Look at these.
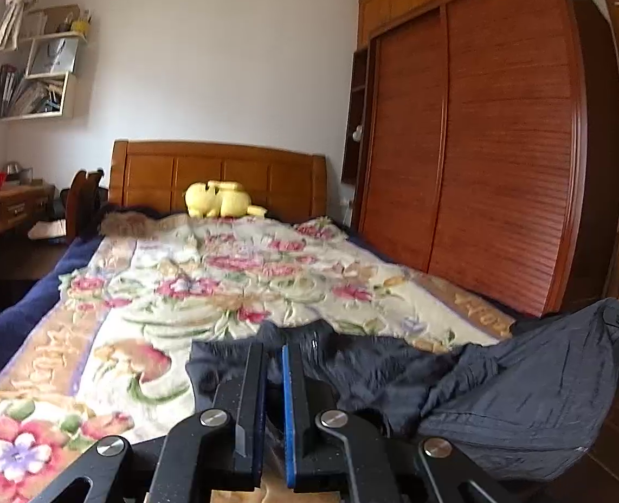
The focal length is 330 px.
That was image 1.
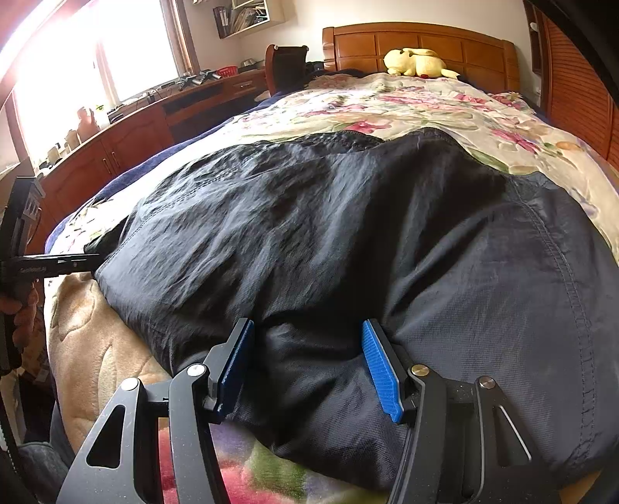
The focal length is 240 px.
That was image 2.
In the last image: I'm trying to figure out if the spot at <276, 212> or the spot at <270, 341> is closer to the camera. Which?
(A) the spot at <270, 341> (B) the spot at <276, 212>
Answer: A
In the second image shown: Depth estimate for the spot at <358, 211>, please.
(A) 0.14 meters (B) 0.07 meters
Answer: A
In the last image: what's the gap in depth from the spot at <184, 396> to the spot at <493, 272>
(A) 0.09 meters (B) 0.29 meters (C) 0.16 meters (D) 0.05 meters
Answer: D
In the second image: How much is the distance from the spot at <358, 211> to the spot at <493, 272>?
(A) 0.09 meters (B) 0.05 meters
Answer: A
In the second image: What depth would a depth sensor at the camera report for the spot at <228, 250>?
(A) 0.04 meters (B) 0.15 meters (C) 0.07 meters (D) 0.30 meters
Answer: B
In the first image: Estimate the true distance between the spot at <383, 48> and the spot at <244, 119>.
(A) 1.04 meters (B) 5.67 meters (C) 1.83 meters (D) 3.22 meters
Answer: A
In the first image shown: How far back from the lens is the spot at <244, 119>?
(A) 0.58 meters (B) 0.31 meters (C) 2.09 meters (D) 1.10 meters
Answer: C
